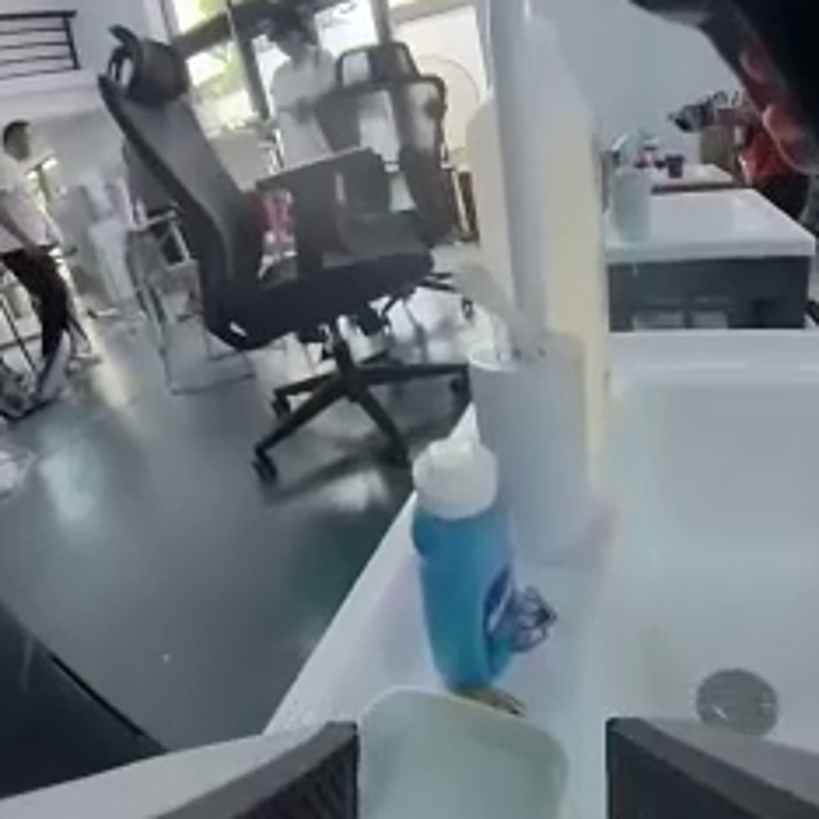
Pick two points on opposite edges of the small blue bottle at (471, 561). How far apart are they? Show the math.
Actual size ≈ 3.2 cm
Endpoints: (422, 564), (510, 559)
Size in the image = √((510 - 422)² + (564 - 559)²) = 88 px
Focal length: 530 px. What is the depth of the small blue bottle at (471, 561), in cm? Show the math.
Depth = focal length · actual size / size in the image = 530 · 3.2 / 88 = 19.3 cm
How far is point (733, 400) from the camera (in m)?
0.402
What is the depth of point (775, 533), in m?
0.421
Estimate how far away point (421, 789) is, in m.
0.178
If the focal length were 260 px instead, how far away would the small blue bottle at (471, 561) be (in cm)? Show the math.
Depth = focal length · actual size / size in the image = 260 · 3.2 / 88 = 9.5 cm
